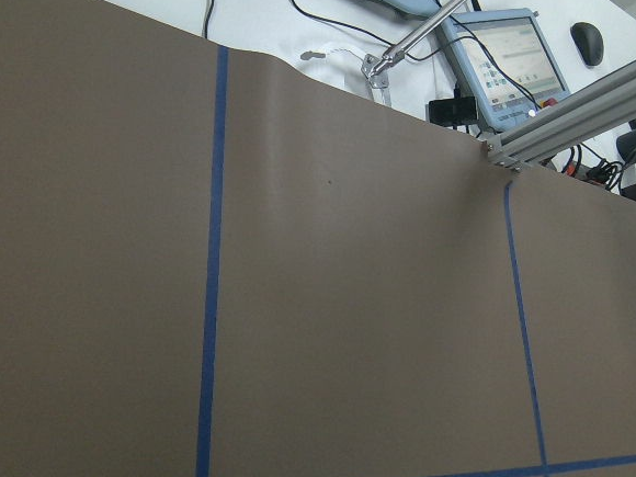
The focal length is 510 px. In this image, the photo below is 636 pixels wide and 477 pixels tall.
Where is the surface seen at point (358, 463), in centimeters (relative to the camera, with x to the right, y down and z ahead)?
(3.5, 19.6, 44.2)

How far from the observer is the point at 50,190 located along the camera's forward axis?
0.369 metres

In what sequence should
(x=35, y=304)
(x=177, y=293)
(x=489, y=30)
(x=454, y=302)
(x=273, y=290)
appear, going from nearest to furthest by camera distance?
(x=35, y=304) < (x=177, y=293) < (x=273, y=290) < (x=454, y=302) < (x=489, y=30)

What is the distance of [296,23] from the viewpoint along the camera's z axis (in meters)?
0.703

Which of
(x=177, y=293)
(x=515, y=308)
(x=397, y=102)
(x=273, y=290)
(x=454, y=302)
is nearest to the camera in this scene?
(x=177, y=293)

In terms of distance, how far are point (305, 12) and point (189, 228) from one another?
17.29 inches

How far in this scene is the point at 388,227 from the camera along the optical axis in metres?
0.542

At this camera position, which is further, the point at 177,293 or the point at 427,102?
the point at 427,102

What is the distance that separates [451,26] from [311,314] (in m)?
0.616

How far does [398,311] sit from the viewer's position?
1.692 feet

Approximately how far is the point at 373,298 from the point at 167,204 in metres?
0.216

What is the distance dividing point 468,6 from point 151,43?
68.6 centimetres

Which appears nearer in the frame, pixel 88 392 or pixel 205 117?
pixel 88 392

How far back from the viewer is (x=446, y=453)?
0.499 metres

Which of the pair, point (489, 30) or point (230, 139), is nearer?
point (230, 139)

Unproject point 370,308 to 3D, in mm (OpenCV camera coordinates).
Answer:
(51, 69, 497)

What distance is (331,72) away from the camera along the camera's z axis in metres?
0.695

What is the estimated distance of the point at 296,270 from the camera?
0.464m

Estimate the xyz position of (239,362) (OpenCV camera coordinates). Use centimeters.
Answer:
(-6.3, 10.0, 41.0)

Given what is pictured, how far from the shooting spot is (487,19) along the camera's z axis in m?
0.920

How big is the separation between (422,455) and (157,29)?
463 mm

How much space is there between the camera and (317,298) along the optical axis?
0.467 m

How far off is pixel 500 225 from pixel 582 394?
0.778ft
